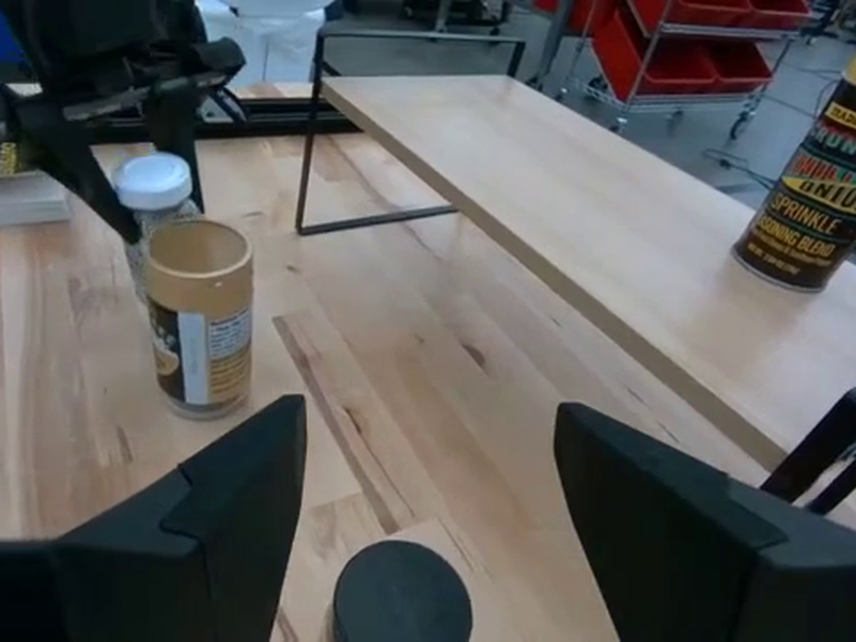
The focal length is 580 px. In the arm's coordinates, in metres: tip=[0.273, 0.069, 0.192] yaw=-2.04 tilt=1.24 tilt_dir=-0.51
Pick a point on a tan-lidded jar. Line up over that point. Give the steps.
Tan-lidded jar: at (202, 395)
Where the gripper would land: below the picture
Gap right in the picture ≈ -0.099 m
Gap up in the picture ≈ 0.168 m
Picture right, in the arm's axes = (cos(yaw), sin(yaw)) = (cos(-2.04), sin(-2.04)) = (-0.452, -0.892)
Picture up, in the arm's axes = (-sin(yaw), cos(yaw)) = (0.892, -0.452)
Move = gap right · picture right + gap up · picture up = -0.099 · (-0.452, -0.892) + 0.168 · (0.892, -0.452) = (0.195, 0.012) m
New position = tip + move = (0.273, 0.069) + (0.195, 0.012) = (0.468, 0.081) m
Distance to move = √(0.195² + 0.012²) = 0.195 m
Already lined up (within 0.02 m)? 0.195 ≥ 0.02, so no
